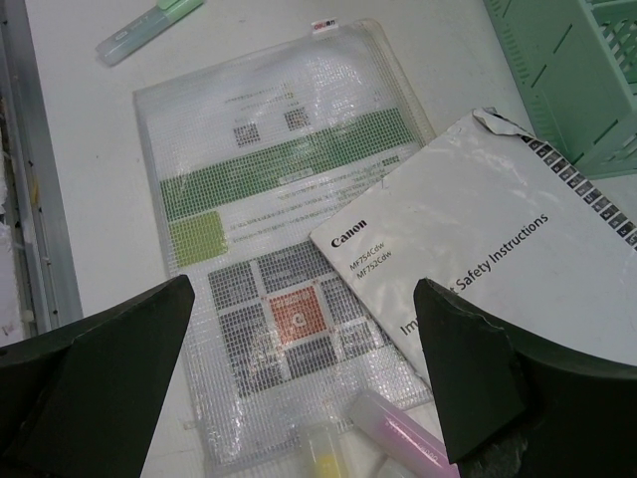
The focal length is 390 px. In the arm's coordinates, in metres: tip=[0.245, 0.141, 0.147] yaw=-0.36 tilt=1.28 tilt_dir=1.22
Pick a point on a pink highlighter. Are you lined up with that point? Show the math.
Pink highlighter: pixel (399, 435)
Spot straight below the gripper: (314, 340)
Offset right in the picture: about 0.053 m
Offset up in the picture: about -0.059 m
Picture right, in the arm's axes = (cos(yaw), sin(yaw)) = (cos(-0.36), sin(-0.36)) = (0.936, -0.352)
Picture up, in the arm's axes = (-sin(yaw), cos(yaw)) = (0.352, 0.936)
Move = offset right * picture right + offset up * picture up = 0.053 * (0.936, -0.352) + (-0.059) * (0.352, 0.936) = (0.029, -0.074) m
Goal = tip + move = (0.245, 0.141) + (0.029, -0.074) = (0.274, 0.067) m
Length of the move = sqrt(0.029^2 + (-0.074)^2) = 0.079 m
Lined up (within 0.02 m)? 0.079 >= 0.02, so no
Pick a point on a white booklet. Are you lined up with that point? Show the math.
White booklet: pixel (488, 214)
Spot straight below the gripper: (314, 340)
Offset right in the picture: about 0.125 m
Offset up in the picture: about 0.085 m
Picture right, in the arm's axes = (cos(yaw), sin(yaw)) = (cos(-0.36), sin(-0.36)) = (0.936, -0.352)
Picture up, in the arm's axes = (-sin(yaw), cos(yaw)) = (0.352, 0.936)
Move = offset right * picture right + offset up * picture up = 0.125 * (0.936, -0.352) + 0.085 * (0.352, 0.936) = (0.147, 0.036) m
Goal = tip + move = (0.245, 0.141) + (0.147, 0.036) = (0.392, 0.177) m
Length of the move = sqrt(0.147^2 + 0.036^2) = 0.151 m
Lined up (within 0.02 m)? 0.151 >= 0.02, so no
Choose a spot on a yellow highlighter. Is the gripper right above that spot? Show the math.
Yellow highlighter: pixel (319, 438)
Spot straight below the gripper: (314, 340)
Offset right in the picture: about 0.004 m
Offset up in the picture: about -0.062 m
Picture right, in the arm's axes = (cos(yaw), sin(yaw)) = (cos(-0.36), sin(-0.36)) = (0.936, -0.352)
Picture up, in the arm's axes = (-sin(yaw), cos(yaw)) = (0.352, 0.936)
Move = offset right * picture right + offset up * picture up = 0.004 * (0.936, -0.352) + (-0.062) * (0.352, 0.936) = (-0.018, -0.059) m
Goal = tip + move = (0.245, 0.141) + (-0.018, -0.059) = (0.227, 0.082) m
Length of the move = sqrt((-0.018)^2 + (-0.059)^2) = 0.062 m
Lined up (within 0.02 m)? 0.062 >= 0.02, so no
